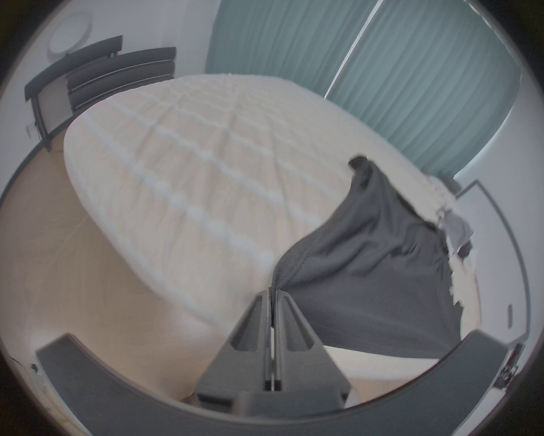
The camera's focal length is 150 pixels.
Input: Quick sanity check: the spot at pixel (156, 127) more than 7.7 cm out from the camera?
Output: Yep
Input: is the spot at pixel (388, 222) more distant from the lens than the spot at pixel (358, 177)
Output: Nope
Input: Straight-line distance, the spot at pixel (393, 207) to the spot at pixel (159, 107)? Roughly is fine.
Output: About 52 cm
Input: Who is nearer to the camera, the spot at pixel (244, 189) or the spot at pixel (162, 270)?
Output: The spot at pixel (162, 270)
